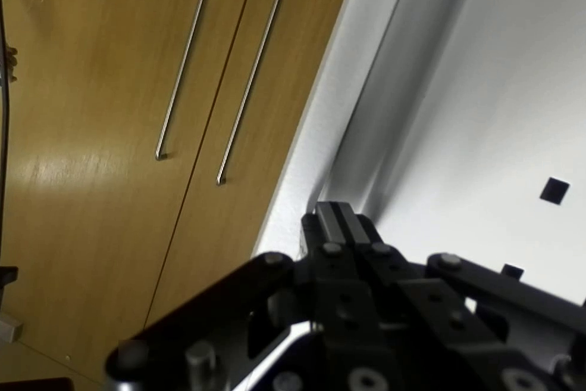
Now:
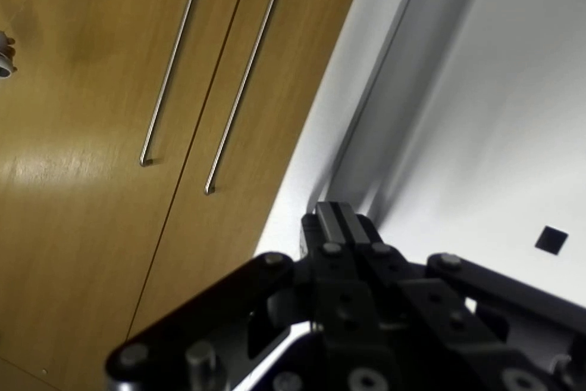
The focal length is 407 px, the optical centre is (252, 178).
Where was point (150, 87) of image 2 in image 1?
[163, 86]
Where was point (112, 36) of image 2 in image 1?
[127, 39]
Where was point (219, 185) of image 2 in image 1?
[229, 176]
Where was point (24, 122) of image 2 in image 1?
[46, 122]
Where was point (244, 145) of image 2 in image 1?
[253, 138]
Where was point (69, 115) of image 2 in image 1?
[88, 115]
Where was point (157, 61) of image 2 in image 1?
[170, 62]
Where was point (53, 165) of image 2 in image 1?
[73, 161]
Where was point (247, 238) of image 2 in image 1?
[257, 226]
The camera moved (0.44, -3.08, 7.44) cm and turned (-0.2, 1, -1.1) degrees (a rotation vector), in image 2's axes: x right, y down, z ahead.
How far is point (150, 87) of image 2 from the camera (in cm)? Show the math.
Match in image 1: (163, 86)
Lens distortion: small
Corrected for the turn = (163, 86) rotated by (0.2, -1, 1.1) degrees = (157, 82)
Disparity in x = 157 - 150 = 7 px, too small to triangulate
Depth by eye: about 115.1 cm
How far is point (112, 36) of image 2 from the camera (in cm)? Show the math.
Match in image 1: (127, 39)
Lens distortion: small
Corrected for the turn = (127, 39) rotated by (0.2, -1, 1.1) degrees = (122, 34)
Disparity in x = 122 - 112 = 10 px
Pixels from centre = 122 - 252 = -130 px
Depth = (focal length * move right - pixels from centre * move ahead) / disparity = (407 * 0.44 - (-130) * 7.44) / 10 = (179.08 - (-967.2)) / 10 = 1146.28 / 10 = 114.6 cm
